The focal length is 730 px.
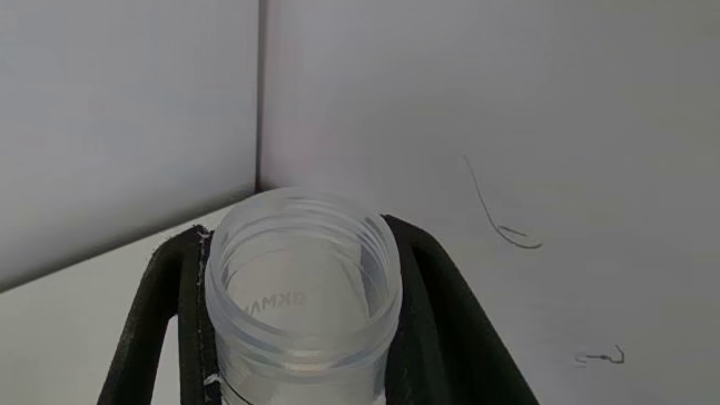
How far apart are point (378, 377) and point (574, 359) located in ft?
0.219

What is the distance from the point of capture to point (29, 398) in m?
0.255

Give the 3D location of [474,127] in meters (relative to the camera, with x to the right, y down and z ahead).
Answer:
(0.029, -0.019, 0.199)

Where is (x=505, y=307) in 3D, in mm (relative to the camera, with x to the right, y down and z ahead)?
(41, 31, 215)

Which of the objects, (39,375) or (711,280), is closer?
(711,280)

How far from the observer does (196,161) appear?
317 millimetres

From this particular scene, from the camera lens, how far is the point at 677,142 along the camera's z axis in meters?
0.148

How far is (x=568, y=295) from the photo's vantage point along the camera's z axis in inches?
7.43

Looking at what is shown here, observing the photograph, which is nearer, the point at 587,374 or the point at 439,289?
the point at 439,289

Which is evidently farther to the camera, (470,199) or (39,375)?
(39,375)

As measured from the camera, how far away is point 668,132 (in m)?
0.149

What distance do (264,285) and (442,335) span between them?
0.043 metres

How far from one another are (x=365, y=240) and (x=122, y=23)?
0.138 meters

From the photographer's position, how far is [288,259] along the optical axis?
0.554 ft

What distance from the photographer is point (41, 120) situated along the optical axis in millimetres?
254

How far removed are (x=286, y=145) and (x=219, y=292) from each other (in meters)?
0.167

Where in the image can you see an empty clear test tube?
[301, 336]

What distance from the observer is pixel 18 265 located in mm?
293
